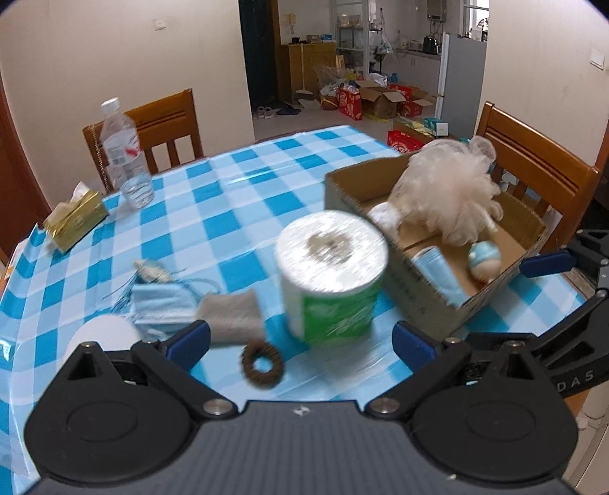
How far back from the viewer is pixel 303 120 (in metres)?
2.994

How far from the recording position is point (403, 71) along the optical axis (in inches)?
148.23

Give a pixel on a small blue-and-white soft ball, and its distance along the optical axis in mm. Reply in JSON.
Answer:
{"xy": [483, 261], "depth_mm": 292}

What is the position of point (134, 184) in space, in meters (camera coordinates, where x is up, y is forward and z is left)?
(0.136, 0.462, 0.319)

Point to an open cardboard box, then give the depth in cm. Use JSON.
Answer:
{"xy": [419, 284], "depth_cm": 26.0}

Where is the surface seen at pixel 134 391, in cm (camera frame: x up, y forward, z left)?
(-3.4, 5.6, 4.2)

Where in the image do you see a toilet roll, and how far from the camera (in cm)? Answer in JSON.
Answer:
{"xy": [331, 274], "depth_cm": 22.6}

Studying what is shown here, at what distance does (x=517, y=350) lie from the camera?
0.074 meters

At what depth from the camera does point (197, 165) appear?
23.74 inches

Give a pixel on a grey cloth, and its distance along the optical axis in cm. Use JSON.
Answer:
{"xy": [232, 316], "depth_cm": 29.1}

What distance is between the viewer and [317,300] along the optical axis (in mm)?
225

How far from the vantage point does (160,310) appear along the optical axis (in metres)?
0.294

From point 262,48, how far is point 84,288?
13.405 ft

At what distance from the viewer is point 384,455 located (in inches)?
1.65

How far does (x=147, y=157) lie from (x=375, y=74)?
11.345ft

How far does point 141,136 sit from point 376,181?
77.9 centimetres

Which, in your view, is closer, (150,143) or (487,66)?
(150,143)

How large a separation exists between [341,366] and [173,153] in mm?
883

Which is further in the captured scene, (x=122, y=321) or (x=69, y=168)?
(x=69, y=168)

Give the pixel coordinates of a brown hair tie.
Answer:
(263,366)

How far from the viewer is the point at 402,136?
5.781ft

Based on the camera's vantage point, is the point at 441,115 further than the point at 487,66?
Yes

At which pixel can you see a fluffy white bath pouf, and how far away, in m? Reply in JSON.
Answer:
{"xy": [445, 190], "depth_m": 0.319}
